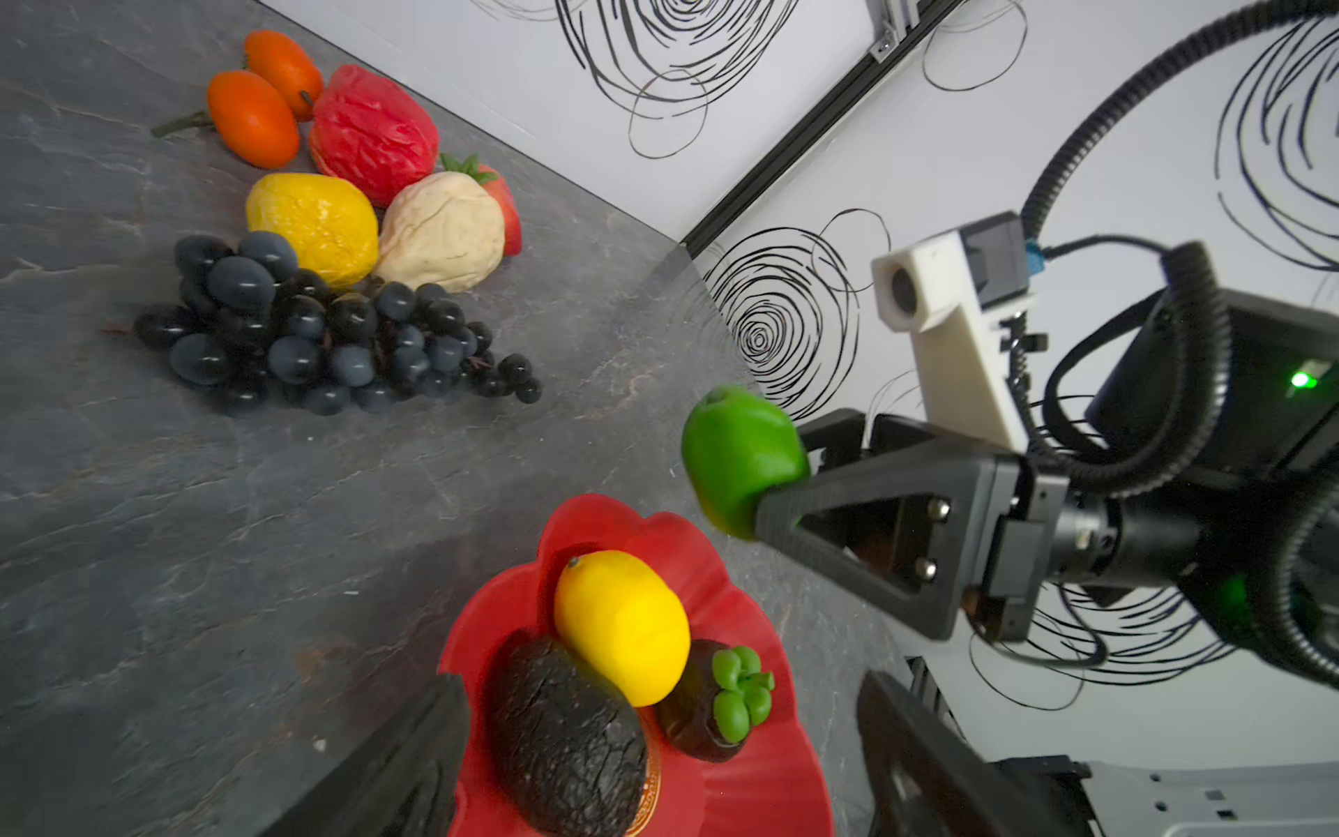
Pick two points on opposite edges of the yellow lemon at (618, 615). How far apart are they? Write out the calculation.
Real size ≈ 8.1 cm
Opposite edges: (566, 567), (681, 673)
Apparent size = sqrt((681 - 566)^2 + (673 - 567)^2) = 156 px
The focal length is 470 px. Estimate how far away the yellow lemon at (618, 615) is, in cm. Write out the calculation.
Distance from the camera = focal length * real size / apparent size = 470 * 8.1 / 156 = 24.4 cm
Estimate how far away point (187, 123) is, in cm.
25.0
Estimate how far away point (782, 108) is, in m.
0.712
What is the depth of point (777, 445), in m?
0.175
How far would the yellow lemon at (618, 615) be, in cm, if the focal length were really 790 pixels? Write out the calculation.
Distance from the camera = focal length * real size / apparent size = 790 * 8.1 / 156 = 41.0 cm
